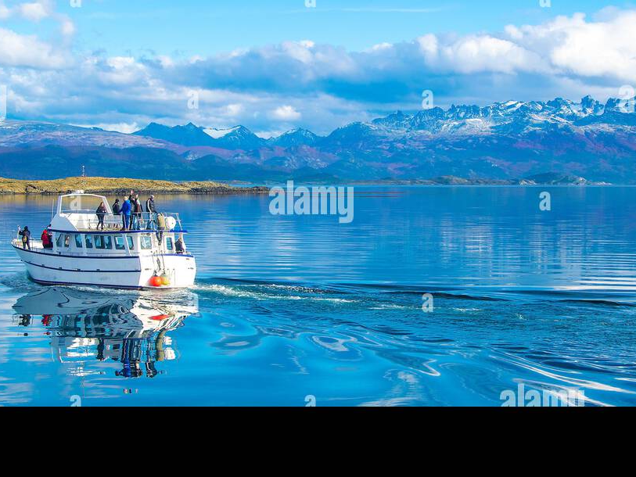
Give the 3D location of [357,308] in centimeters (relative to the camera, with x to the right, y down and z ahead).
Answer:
(200, 352, 3874)

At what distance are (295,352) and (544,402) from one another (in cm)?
1012

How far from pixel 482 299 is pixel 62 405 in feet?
81.2

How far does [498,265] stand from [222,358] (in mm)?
33796

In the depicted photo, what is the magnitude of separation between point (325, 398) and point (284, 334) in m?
9.55

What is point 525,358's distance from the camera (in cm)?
2825

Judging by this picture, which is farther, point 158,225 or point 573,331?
point 158,225

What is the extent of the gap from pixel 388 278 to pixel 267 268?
928 cm

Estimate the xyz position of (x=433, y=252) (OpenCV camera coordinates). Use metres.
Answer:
(10.20, 1.28, 68.03)

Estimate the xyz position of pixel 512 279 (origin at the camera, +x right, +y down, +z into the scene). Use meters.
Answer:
(12.50, 2.64, 49.58)

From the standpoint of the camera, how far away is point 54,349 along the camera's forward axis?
3005cm

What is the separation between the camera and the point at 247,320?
36.0 metres

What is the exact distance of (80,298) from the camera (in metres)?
43.4

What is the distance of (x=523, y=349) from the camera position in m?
29.5

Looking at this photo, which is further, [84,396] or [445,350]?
[445,350]

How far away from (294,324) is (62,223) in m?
20.4

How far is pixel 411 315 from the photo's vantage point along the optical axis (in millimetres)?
36822

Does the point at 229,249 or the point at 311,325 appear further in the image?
the point at 229,249

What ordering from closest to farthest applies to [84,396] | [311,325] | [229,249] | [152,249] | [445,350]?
[84,396]
[445,350]
[311,325]
[152,249]
[229,249]

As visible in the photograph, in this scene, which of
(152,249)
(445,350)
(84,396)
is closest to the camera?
(84,396)

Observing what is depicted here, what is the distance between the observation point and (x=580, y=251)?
67.5 m

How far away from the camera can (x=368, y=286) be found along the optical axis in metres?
46.7

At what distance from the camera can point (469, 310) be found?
3788 cm
